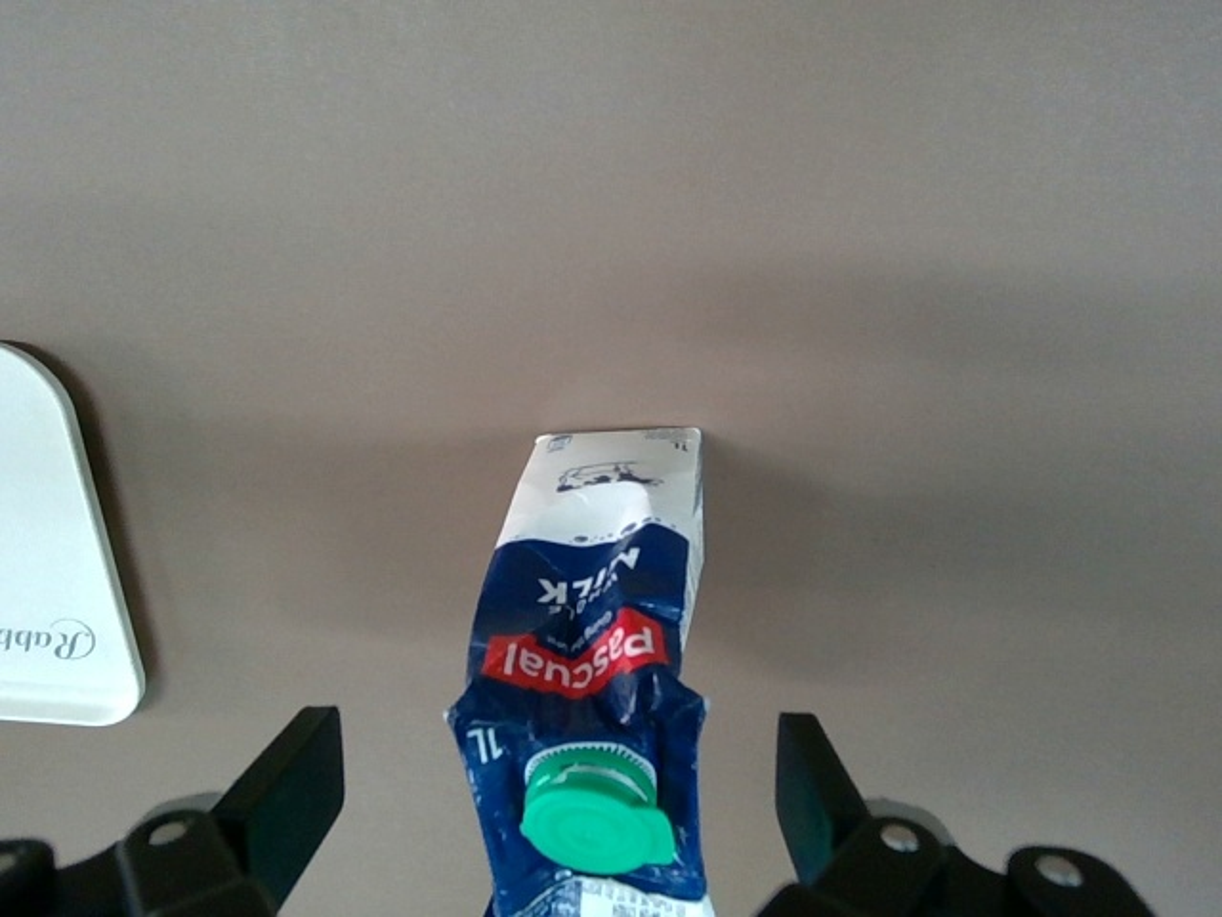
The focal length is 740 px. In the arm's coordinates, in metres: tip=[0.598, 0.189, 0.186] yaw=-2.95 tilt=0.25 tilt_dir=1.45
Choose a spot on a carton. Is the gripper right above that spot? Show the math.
Carton: at (594, 633)
Going straight down, the gripper lands at: (584, 641)
Error right in the image ≈ 0.003 m
Error up in the image ≈ 0.003 m
Image right, in the arm's axes = (cos(yaw), sin(yaw)) = (cos(-2.95), sin(-2.95)) = (-0.982, -0.190)
Image up, in the arm's axes = (-sin(yaw), cos(yaw)) = (0.190, -0.982)
Move = error right · image right + error up · image up = 0.003 · (-0.982, -0.190) + 0.003 · (0.190, -0.982) = (-0.002, -0.004) m
Goal = tip + move = (0.598, 0.189) + (-0.002, -0.004) = (0.596, 0.185) m
Distance to move = √((-0.002)² + (-0.004)²) = 0.004 m
Lined up (within 0.02 m)? 0.004 < 0.02, so yes
